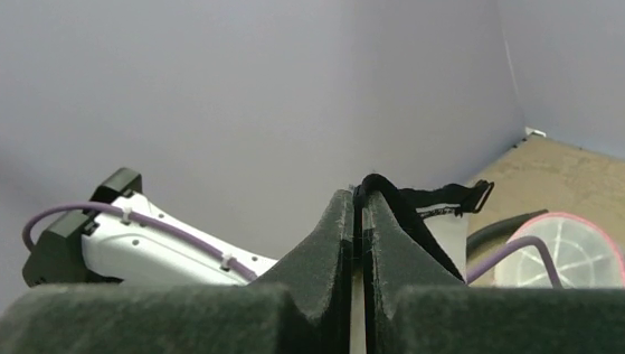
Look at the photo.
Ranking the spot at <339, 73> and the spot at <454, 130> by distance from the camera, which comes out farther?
The spot at <454, 130>.
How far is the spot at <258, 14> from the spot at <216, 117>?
Around 17.5 cm.
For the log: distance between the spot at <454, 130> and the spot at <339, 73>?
Around 29.8 cm.
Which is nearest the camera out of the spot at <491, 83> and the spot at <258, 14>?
The spot at <258, 14>.
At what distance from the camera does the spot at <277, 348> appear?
Around 3.6 cm.
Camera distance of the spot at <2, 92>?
Around 66.4 cm.
